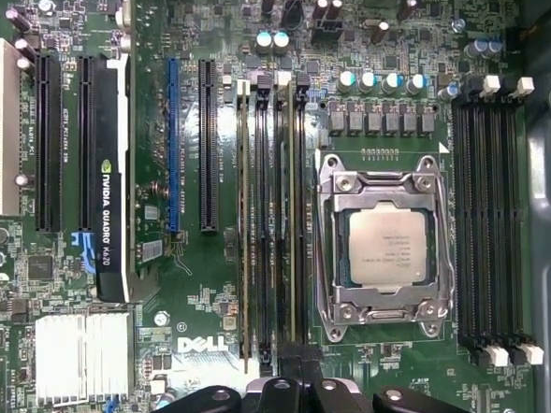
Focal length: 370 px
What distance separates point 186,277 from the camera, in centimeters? About 20 cm
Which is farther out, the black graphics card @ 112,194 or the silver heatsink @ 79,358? The silver heatsink
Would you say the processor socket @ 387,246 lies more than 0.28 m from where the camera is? No
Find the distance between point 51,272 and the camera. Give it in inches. About 7 in
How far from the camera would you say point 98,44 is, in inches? About 8 in
